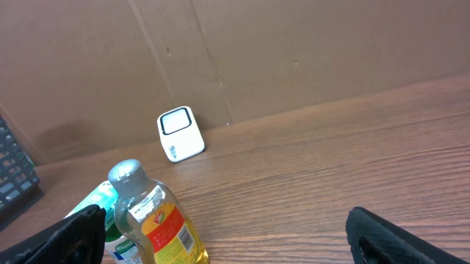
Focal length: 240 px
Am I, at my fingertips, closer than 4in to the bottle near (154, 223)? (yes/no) No
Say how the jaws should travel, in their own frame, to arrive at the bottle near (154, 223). Left: 3.0in / down: 4.1in / forward: 3.9in
